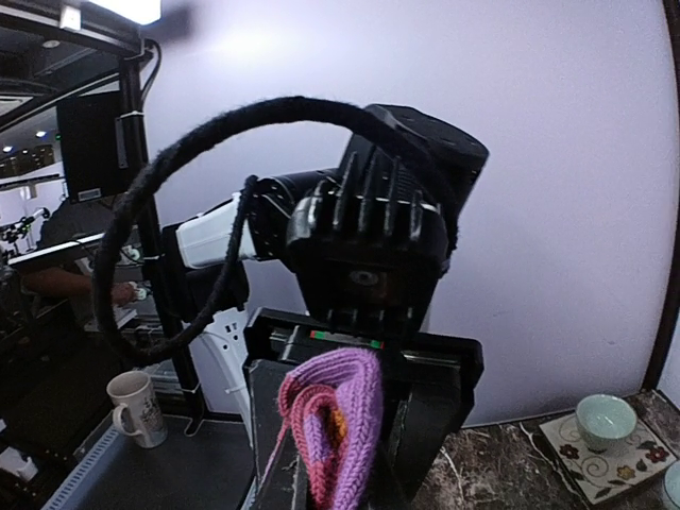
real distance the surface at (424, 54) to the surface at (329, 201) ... 51.2 cm
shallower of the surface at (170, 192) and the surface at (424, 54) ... the surface at (424, 54)
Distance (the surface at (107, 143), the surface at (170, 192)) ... 24.2 cm
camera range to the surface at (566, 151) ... 49.6 cm
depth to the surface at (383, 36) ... 47.5 cm
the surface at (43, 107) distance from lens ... 312.9 cm
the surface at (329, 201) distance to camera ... 8.0 cm
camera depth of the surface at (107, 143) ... 64.4 cm
